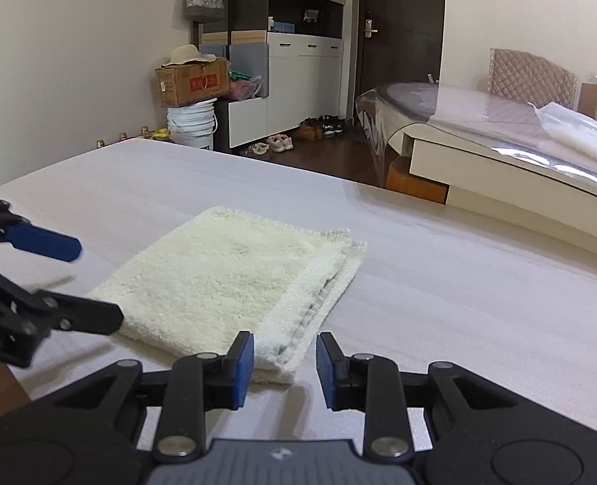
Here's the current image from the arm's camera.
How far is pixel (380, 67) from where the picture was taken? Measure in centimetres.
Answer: 304 cm.
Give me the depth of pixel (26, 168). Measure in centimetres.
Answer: 140 cm.
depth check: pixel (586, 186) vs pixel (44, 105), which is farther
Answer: Pixel (44, 105).
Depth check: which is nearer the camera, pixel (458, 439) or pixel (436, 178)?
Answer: Pixel (458, 439).
